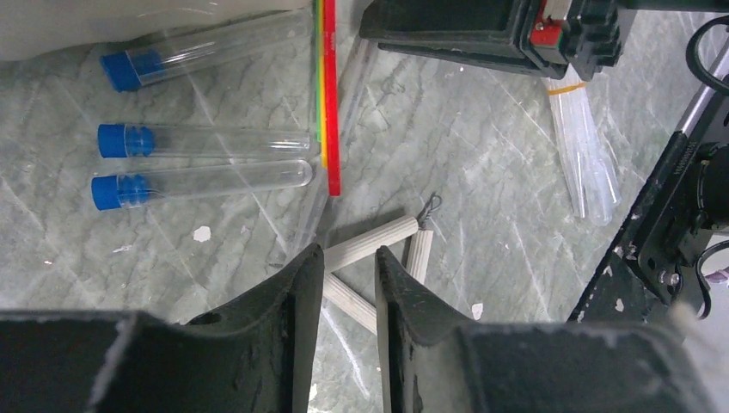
How far apart are the jaw tips and the red-bulb pipette at (332,102)? Report lengths in inches. Tell me briefly.
Answer:
2.8 inches away.
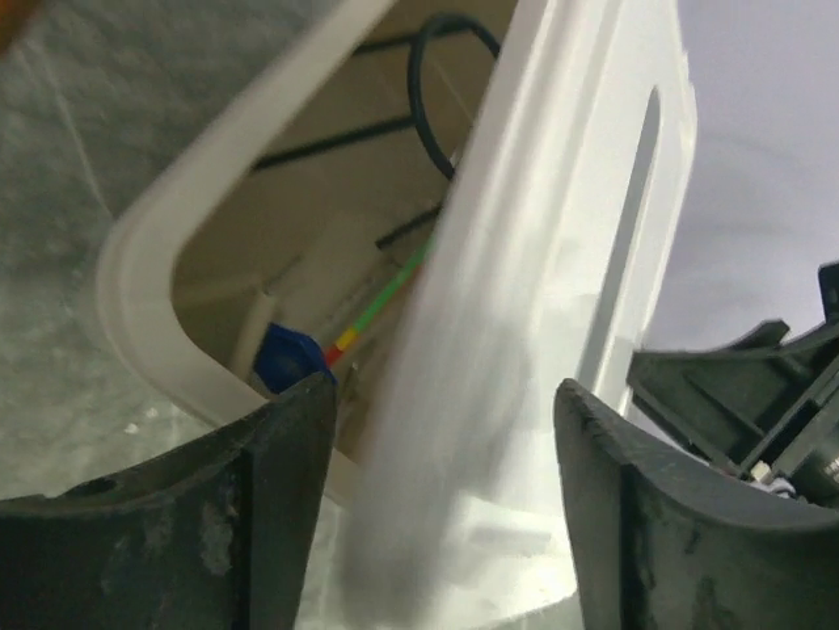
How far apart are the jaw tips and the white storage box at (135,263)? Report lengths in inches. Tell me briefly.
Answer:
3.1 inches away.
